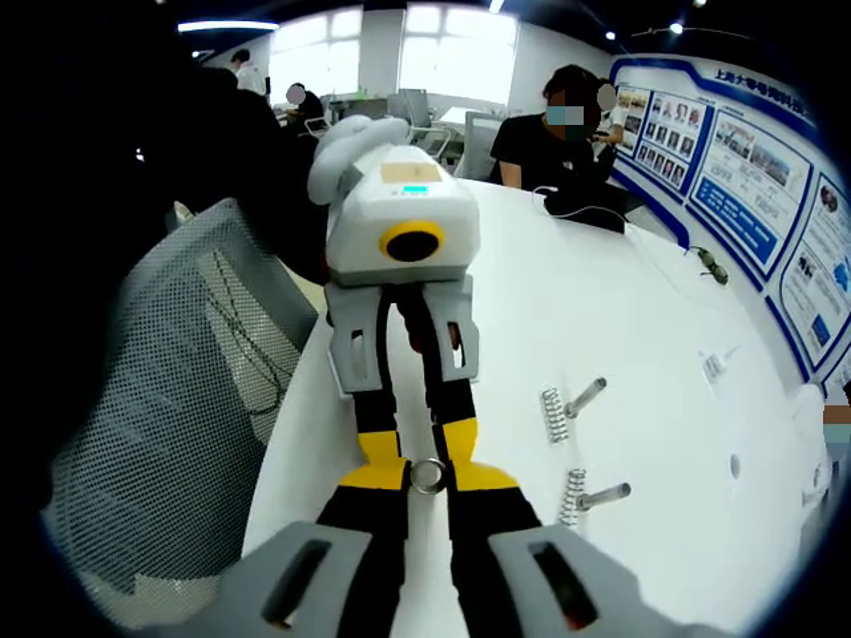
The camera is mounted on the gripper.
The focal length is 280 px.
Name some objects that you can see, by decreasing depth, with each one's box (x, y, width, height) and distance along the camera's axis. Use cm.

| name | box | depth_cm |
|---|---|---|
| gray mesh chair | [387, 93, 24, 29] | 274.4 |
| gray mesh chair | [388, 89, 65, 73] | 193.6 |
| gray mesh chair | [455, 112, 49, 69] | 100.1 |
| metal spring | [541, 388, 28, 56] | 23.5 |
| silver metal pin | [565, 377, 43, 43] | 23.2 |
| metal spring | [558, 469, 28, 59] | 17.7 |
| silver metal pin | [576, 482, 56, 30] | 17.5 |

